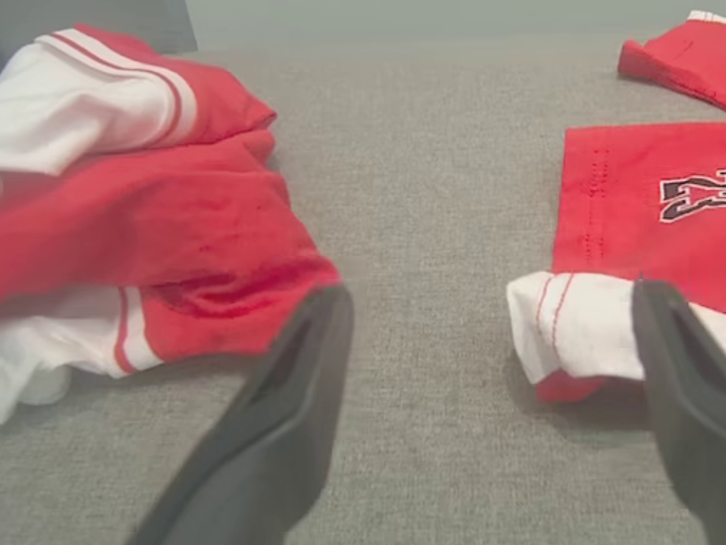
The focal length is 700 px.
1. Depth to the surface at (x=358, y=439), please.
About 21.2 centimeters
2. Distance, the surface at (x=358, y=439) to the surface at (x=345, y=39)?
About 66.2 centimeters
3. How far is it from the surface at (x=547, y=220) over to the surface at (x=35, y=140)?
About 17.6 centimeters
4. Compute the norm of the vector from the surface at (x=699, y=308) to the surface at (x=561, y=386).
About 4.8 centimeters
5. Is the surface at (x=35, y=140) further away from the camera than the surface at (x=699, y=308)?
Yes
